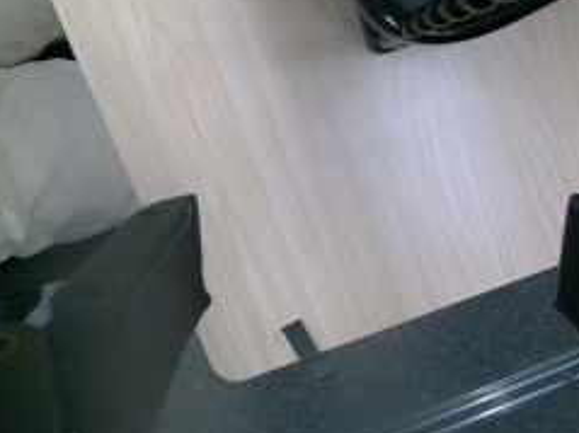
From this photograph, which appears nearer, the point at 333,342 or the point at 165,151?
the point at 165,151

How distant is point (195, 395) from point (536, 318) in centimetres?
80.2

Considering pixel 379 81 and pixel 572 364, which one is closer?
pixel 379 81

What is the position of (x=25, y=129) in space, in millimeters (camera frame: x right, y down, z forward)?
(-257, -86, 534)

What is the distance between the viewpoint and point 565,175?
46.5cm

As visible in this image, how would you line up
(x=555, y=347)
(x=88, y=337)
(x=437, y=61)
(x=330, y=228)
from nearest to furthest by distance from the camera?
(x=88, y=337)
(x=437, y=61)
(x=330, y=228)
(x=555, y=347)

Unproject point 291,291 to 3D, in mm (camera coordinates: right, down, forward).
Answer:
(4, 69, 493)

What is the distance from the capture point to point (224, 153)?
0.462 meters

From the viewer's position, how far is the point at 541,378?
1.208m

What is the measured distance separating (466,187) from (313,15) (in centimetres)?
20.3

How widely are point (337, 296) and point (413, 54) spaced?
22.9 centimetres

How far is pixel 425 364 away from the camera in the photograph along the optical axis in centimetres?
120.7

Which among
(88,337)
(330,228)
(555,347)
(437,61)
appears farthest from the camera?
(555,347)

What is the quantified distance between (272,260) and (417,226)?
13.6cm

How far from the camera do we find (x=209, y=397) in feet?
4.055

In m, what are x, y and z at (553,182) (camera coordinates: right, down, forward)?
(0.245, -0.031, 0.467)

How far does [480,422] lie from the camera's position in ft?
4.054

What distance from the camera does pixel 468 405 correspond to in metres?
1.227

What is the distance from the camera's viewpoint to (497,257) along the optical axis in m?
0.484

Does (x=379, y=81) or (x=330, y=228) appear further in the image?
(x=330, y=228)

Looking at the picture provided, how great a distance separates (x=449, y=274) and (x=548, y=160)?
0.139m

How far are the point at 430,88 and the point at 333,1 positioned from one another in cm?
11.1

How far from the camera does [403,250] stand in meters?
0.483
